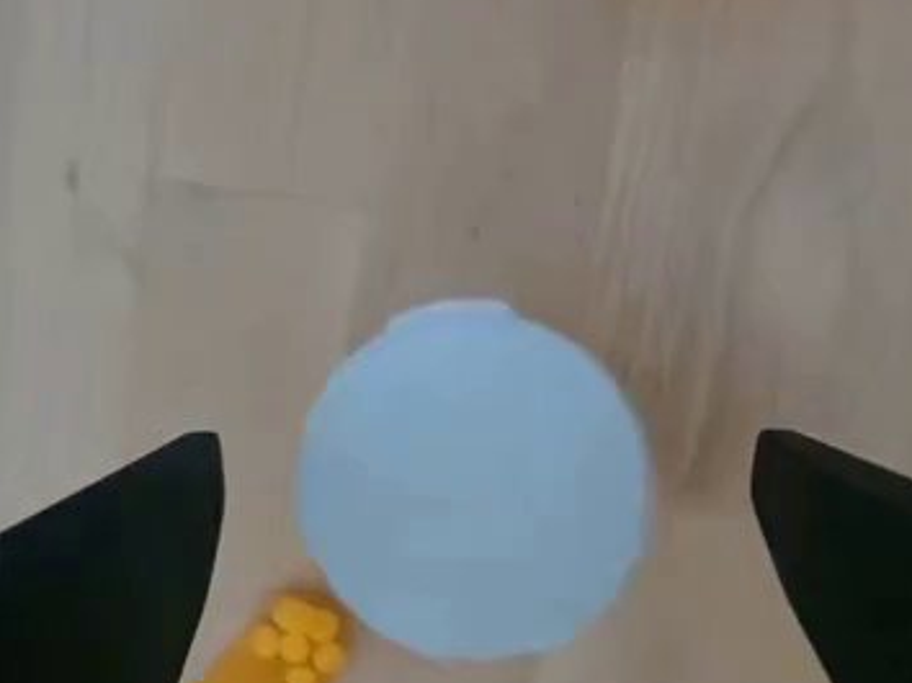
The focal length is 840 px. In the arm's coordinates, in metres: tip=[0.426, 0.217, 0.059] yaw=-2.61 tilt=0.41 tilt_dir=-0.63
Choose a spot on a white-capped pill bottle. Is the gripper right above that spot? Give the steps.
White-capped pill bottle: at (475, 511)
Spot straight below the gripper: (494, 473)
Gap right in the picture: about -0.002 m
Gap up in the picture: about -0.003 m
Picture right, in the arm's axes = (cos(yaw), sin(yaw)) = (cos(-2.61), sin(-2.61)) = (-0.862, -0.507)
Picture up, in the arm's axes = (-sin(yaw), cos(yaw)) = (0.507, -0.862)
Move = gap right * picture right + gap up * picture up = -0.002 * (-0.862, -0.507) + (-0.003) * (0.507, -0.862) = (0.000, 0.004) m
Goal = tip + move = (0.426, 0.217) + (0.000, 0.004) = (0.426, 0.221) m
Distance to move = sqrt(0.000^2 + 0.004^2) = 0.004 m
Lined up (within 0.02 m)? 0.004 < 0.02, so yes
